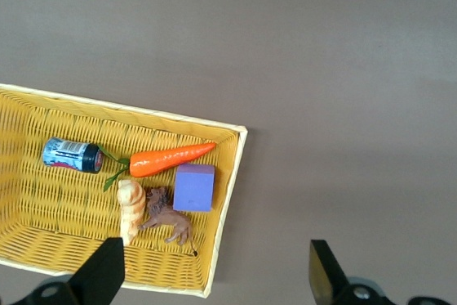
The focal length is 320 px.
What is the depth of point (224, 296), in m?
0.60
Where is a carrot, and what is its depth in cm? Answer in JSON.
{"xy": [149, 163], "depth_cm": 51.2}
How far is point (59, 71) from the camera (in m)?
0.52
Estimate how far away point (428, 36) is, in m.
0.54
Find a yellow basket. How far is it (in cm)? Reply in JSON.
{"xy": [46, 216], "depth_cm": 55.1}
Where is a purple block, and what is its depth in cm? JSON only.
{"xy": [194, 178], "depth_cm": 49.3}
